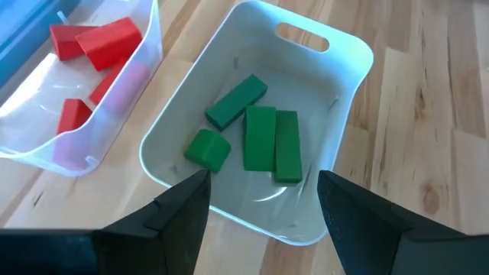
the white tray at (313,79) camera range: 11.4 in.
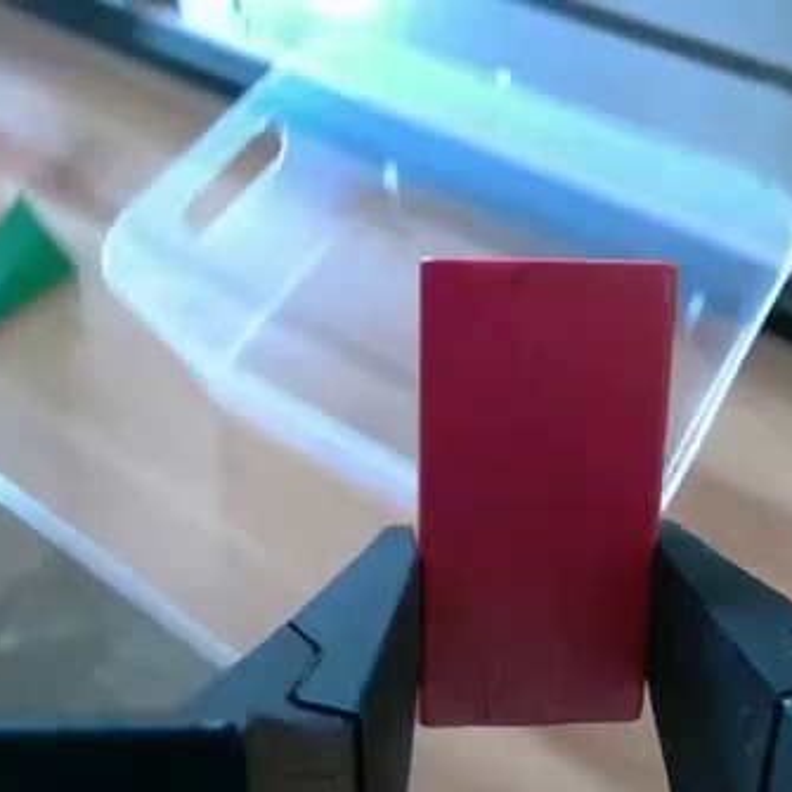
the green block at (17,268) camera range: 13.2 in.
